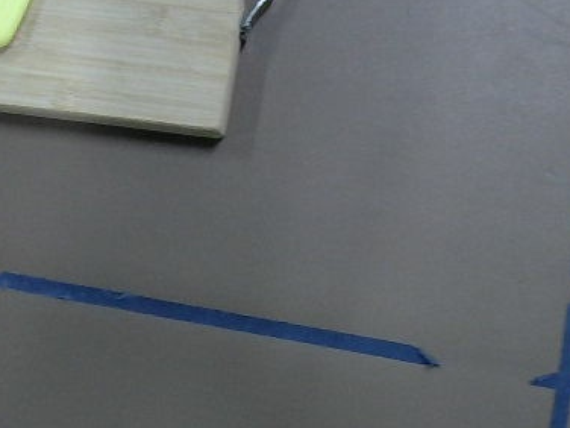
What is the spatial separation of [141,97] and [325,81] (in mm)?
111

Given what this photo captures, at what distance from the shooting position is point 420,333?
404 mm

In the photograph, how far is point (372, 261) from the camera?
0.412 m

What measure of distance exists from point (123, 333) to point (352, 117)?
0.187m

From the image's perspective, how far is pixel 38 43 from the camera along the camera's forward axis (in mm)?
432

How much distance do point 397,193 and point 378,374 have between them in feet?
0.350

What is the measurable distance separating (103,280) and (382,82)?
0.675 feet

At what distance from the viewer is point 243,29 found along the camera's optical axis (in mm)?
432

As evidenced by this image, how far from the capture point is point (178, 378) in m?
0.412

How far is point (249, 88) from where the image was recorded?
433 mm

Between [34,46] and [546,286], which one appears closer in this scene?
[546,286]

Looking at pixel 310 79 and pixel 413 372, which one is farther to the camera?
pixel 310 79

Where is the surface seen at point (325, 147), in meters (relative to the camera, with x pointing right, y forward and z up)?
(0.024, 0.424, 0.040)

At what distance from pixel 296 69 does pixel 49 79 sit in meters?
0.148

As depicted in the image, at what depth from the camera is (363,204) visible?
418 millimetres

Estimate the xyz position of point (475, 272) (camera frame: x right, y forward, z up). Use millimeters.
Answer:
(112, 407, -34)

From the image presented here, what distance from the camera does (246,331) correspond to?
412 mm

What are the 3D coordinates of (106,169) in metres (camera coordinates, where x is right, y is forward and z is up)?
(-0.108, 0.432, 0.027)

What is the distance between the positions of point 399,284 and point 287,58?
0.507 feet

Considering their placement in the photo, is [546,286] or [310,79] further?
[310,79]

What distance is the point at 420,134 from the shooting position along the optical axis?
421 mm
